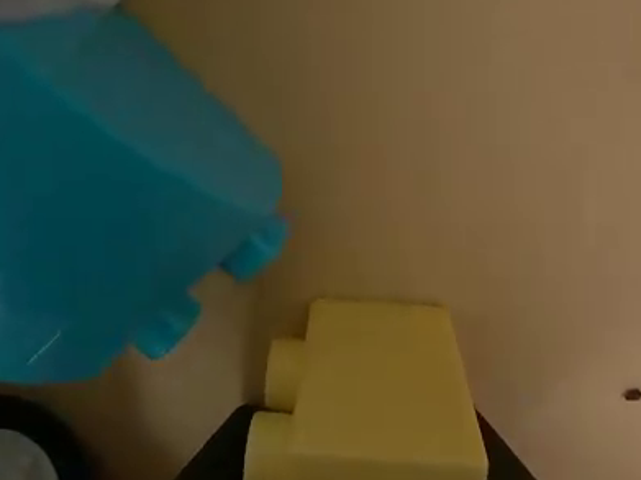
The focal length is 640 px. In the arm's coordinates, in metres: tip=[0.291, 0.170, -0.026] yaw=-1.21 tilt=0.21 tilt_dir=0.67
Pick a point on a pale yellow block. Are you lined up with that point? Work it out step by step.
Pale yellow block: pixel (384, 444)
Spot straight below the gripper: (351, 434)
Error right in the picture: about 0.005 m
Error up in the picture: about 0.018 m
Picture right, in the arm's axes = (cos(yaw), sin(yaw)) = (cos(-1.21), sin(-1.21)) = (0.353, -0.936)
Picture up, in the arm's axes = (-sin(yaw), cos(yaw)) = (0.936, 0.353)
Move = error right * picture right + error up * picture up = 0.005 * (0.353, -0.936) + 0.018 * (0.936, 0.353) = (0.019, 0.002) m
New position = tip + move = (0.291, 0.170) + (0.019, 0.002) = (0.310, 0.172) m
Distance to move = sqrt(0.019^2 + 0.002^2) = 0.019 m
Lined up (within 0.02 m)? 0.019 < 0.02, so yes
